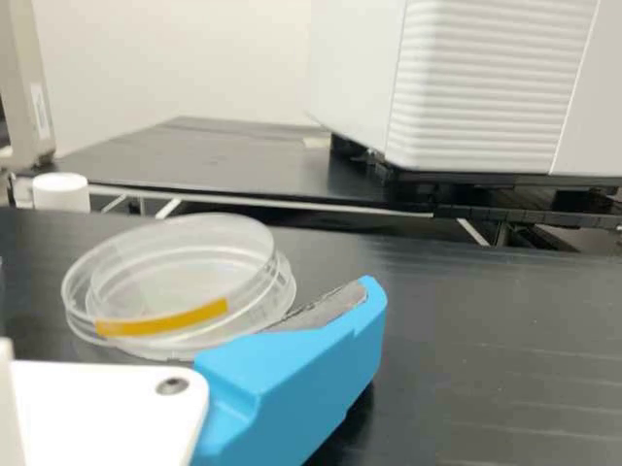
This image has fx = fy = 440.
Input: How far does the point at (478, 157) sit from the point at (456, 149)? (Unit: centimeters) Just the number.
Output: 2.0
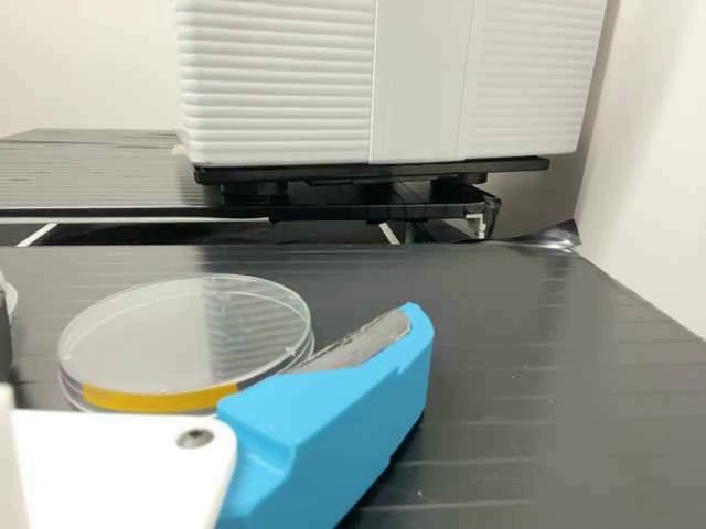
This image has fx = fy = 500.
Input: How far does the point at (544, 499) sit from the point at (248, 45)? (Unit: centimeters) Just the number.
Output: 28.6
